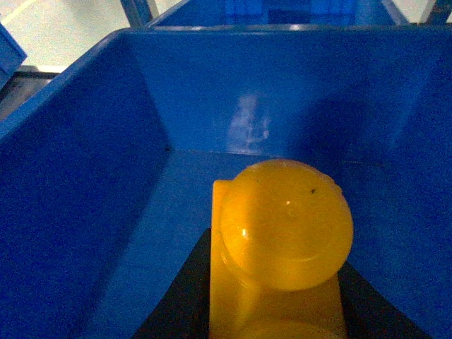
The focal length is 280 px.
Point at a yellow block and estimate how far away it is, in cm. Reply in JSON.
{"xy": [283, 226], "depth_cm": 6.3}
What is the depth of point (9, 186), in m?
0.20
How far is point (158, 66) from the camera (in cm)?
33.6
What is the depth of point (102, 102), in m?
0.29
